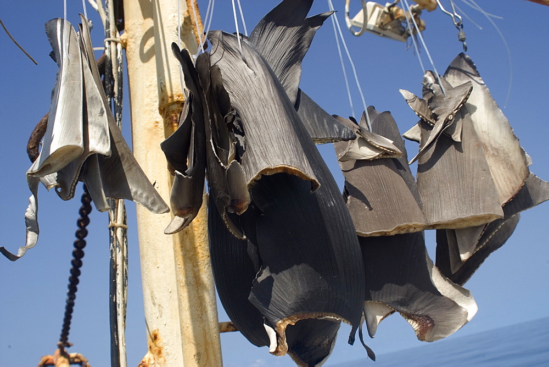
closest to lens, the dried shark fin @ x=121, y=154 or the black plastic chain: The dried shark fin
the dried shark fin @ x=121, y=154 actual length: 0.36 meters
